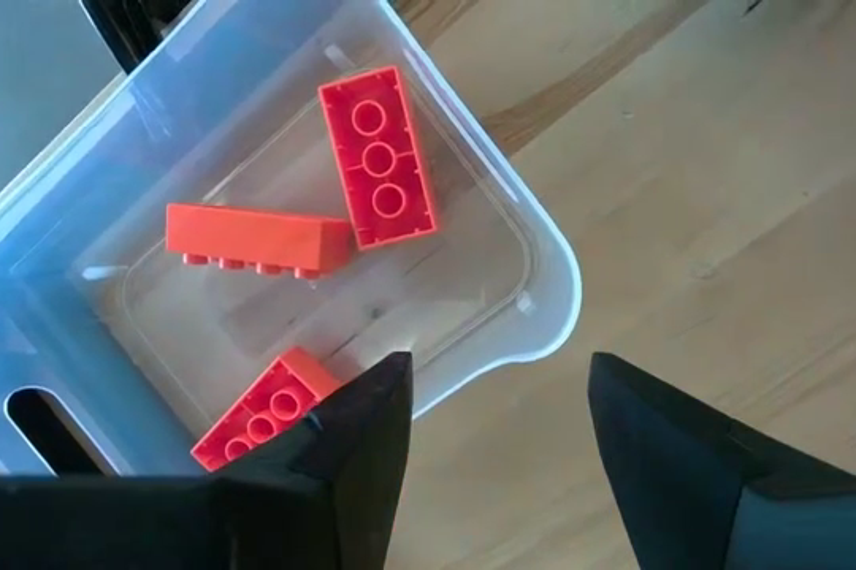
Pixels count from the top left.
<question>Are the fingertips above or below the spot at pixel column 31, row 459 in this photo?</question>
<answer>Above.</answer>
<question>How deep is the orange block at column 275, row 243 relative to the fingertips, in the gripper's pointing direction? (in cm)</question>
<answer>Roughly 9.2 cm.</answer>
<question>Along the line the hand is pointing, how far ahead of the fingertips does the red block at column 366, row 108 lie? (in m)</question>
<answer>Roughly 0.113 m.</answer>
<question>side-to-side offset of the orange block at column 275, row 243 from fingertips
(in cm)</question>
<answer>Left: 8.2 cm.</answer>
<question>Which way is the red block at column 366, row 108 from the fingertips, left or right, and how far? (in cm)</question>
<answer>Left: 4.8 cm.</answer>
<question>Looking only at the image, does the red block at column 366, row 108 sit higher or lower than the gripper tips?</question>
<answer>Higher.</answer>
